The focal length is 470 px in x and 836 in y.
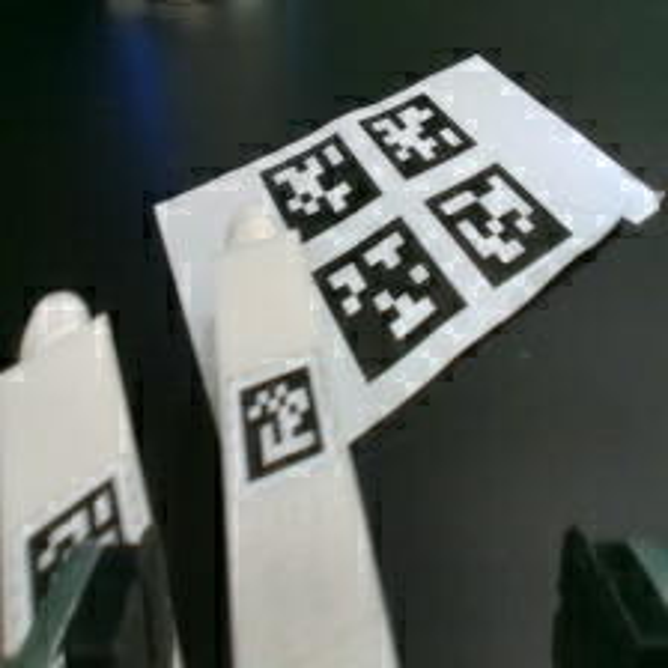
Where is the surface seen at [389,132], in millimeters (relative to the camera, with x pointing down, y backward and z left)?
(-63, -270, -29)

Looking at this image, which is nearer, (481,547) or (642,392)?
(481,547)

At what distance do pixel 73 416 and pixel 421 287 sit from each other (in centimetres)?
13.1

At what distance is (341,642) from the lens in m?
0.095

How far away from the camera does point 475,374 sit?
0.173 metres

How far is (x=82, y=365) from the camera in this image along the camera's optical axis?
0.455 ft

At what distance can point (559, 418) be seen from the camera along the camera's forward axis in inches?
6.35

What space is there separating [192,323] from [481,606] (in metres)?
0.127

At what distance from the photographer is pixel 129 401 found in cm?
17.6

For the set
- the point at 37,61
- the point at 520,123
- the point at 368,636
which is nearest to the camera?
the point at 368,636

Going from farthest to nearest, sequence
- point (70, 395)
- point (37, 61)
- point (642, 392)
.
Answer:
point (37, 61) → point (642, 392) → point (70, 395)

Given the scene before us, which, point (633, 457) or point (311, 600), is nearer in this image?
point (311, 600)

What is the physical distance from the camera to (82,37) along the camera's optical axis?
14.77 inches

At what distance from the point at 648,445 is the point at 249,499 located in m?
0.130

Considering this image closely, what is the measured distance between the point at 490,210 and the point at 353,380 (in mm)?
95

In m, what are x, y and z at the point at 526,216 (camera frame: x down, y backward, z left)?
(-0.030, -0.222, -0.088)

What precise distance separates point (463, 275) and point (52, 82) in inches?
11.82

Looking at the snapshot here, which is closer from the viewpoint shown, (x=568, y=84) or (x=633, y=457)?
(x=633, y=457)

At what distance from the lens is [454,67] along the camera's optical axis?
313mm

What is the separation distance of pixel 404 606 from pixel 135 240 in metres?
0.166

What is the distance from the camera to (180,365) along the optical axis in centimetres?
18.3

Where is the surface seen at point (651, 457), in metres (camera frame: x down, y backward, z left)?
(0.023, -0.152, -0.101)

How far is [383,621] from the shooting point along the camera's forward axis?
9.6 centimetres
